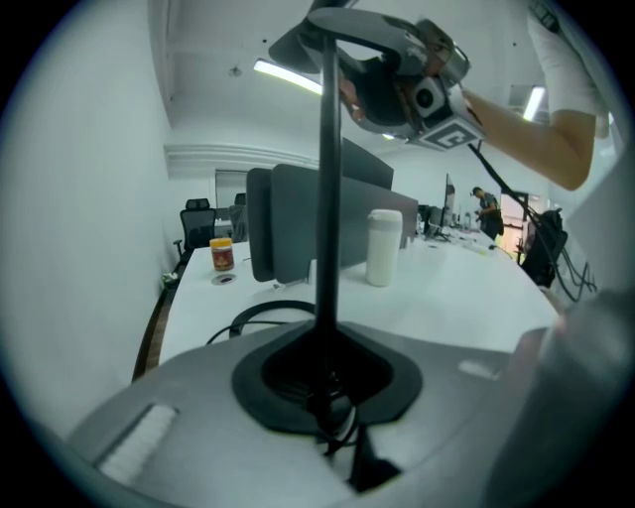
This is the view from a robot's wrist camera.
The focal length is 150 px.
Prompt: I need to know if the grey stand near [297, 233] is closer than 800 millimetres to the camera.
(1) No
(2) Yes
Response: (2) Yes

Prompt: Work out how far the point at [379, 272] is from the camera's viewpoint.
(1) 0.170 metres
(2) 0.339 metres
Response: (2) 0.339 metres

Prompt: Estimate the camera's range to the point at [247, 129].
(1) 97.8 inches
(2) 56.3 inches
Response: (1) 97.8 inches

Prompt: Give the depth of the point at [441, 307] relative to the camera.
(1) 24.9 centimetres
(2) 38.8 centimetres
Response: (1) 24.9 centimetres

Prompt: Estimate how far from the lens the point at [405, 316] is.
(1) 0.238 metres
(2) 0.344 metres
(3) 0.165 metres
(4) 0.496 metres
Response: (1) 0.238 metres

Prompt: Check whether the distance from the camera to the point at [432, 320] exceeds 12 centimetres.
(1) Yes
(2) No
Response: (1) Yes

